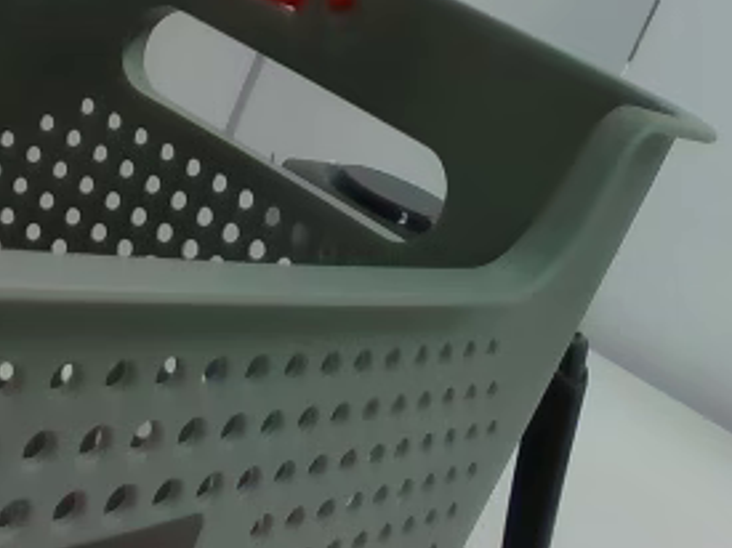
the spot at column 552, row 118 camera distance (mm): 390
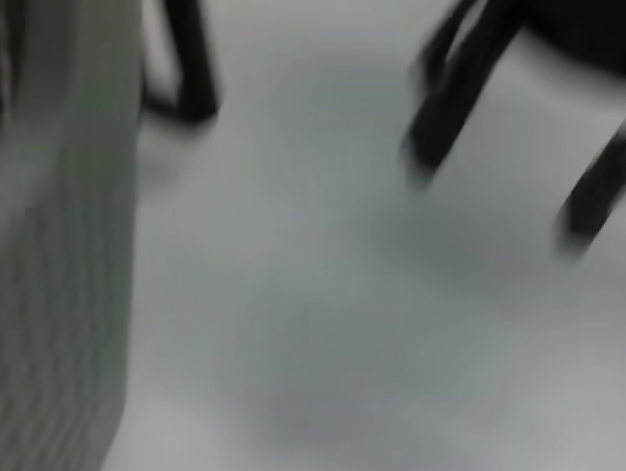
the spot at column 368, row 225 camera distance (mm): 429
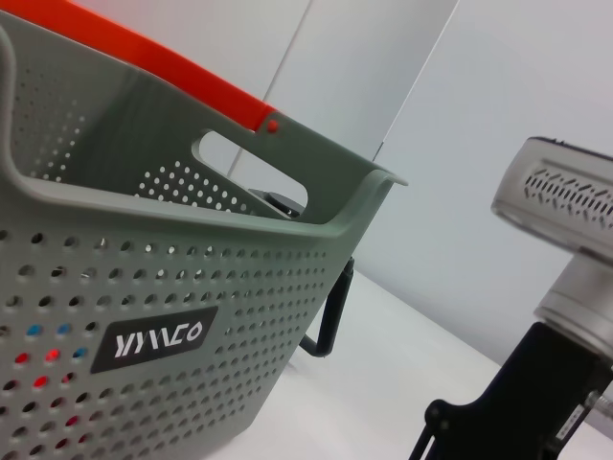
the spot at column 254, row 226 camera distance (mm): 224
